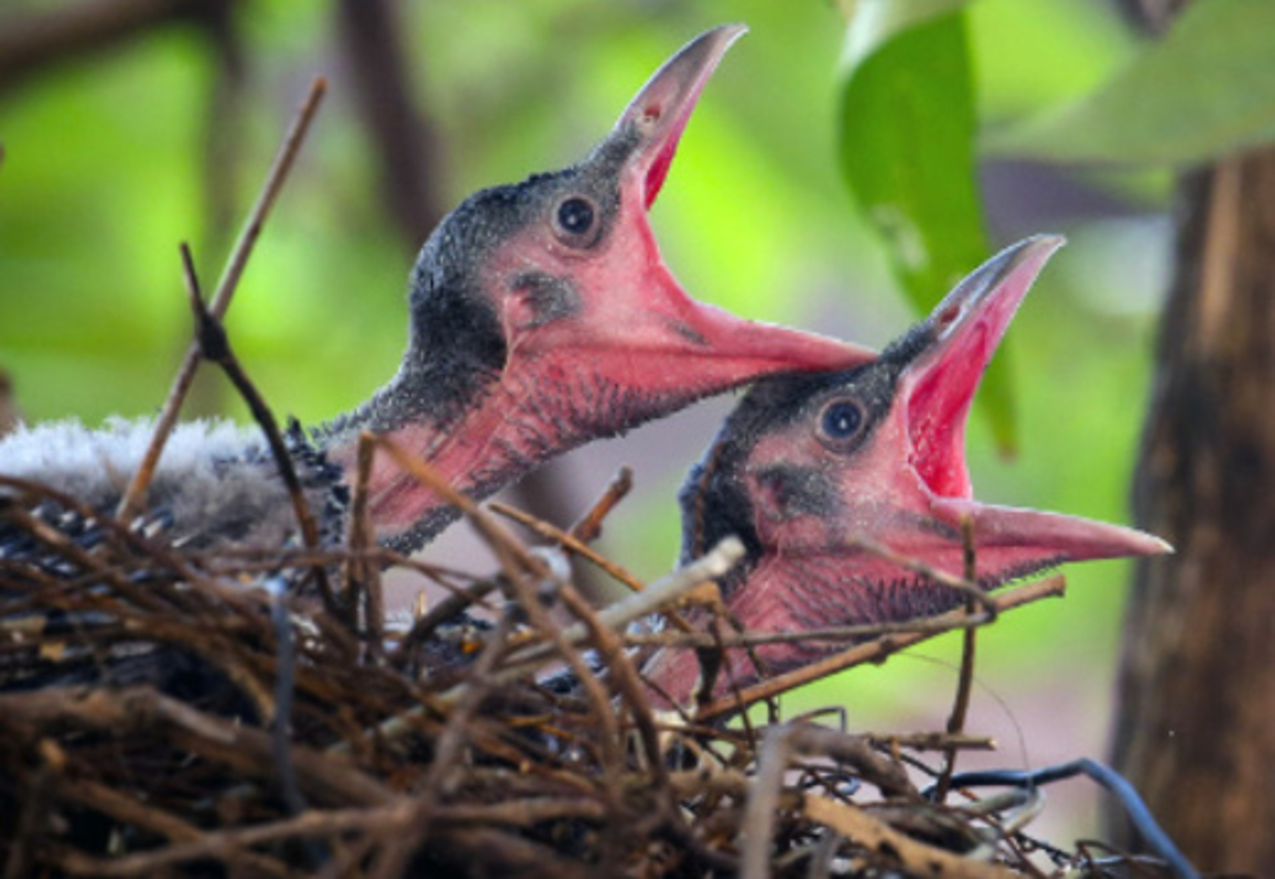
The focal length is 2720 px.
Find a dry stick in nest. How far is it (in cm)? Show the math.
Pixel: (220, 299)
Edge pixels: (126, 520), (318, 82)
Span in pixels = sqrt((318 - 126)**2 + (520 - 82)**2) = 478 px
True span ~ 7.0 cm
Depth = focal length * true span / span in pixels = 2720 * 7.0 / 478 = 39.8 cm
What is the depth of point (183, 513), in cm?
41.8
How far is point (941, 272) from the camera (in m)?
0.517
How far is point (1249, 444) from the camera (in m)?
0.558
